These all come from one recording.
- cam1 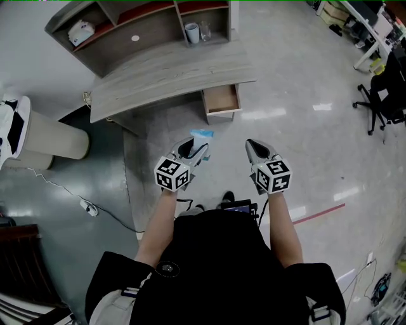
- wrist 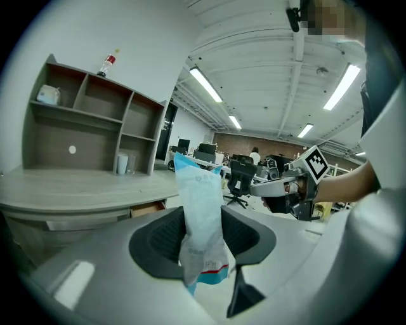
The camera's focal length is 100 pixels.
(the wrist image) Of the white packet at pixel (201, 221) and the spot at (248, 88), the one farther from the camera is the spot at (248, 88).
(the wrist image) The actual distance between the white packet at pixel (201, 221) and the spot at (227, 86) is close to 3.1 m.
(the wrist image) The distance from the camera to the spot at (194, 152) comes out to 3.1 m.
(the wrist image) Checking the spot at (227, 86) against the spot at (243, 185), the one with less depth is the spot at (243, 185).
